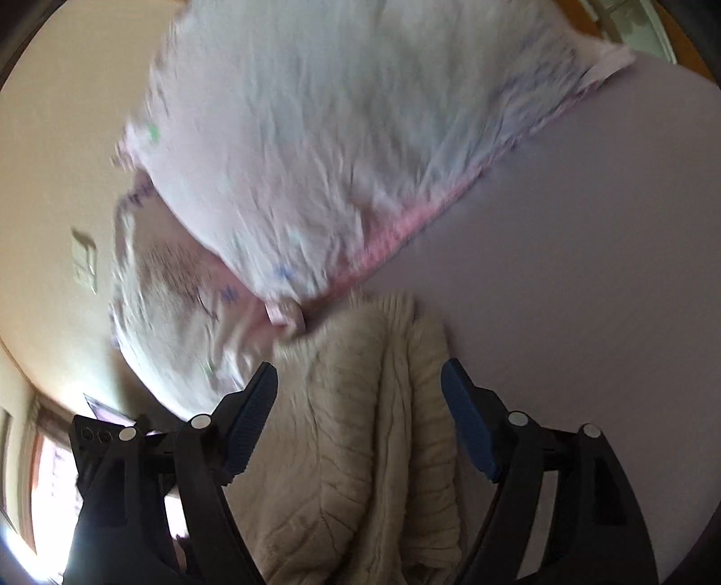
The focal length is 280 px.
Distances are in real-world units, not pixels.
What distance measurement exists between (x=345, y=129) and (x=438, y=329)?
0.463ft

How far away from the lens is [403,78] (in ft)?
0.415

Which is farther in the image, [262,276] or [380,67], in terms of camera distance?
[262,276]

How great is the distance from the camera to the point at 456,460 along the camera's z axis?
0.116 metres

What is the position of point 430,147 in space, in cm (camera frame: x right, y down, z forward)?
(4.6, -10.2, 16.7)

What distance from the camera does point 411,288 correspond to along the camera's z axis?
0.213 metres

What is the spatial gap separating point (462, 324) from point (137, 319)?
0.449 meters

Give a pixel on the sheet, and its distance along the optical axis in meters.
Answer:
(586, 252), 0.107 meters

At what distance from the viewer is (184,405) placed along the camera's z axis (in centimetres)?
44.5

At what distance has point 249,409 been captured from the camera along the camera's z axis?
0.083 meters

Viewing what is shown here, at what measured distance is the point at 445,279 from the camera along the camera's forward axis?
0.189m

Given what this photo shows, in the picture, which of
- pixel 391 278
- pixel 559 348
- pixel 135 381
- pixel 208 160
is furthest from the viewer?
pixel 135 381

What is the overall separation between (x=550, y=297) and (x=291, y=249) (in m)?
0.199

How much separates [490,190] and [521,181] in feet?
0.094

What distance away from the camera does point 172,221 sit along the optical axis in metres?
0.287

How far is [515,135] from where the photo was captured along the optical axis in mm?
158

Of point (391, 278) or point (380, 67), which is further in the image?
point (391, 278)

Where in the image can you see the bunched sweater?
(379, 432)

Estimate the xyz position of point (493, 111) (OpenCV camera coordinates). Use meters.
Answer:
(0.088, -0.125, 0.141)
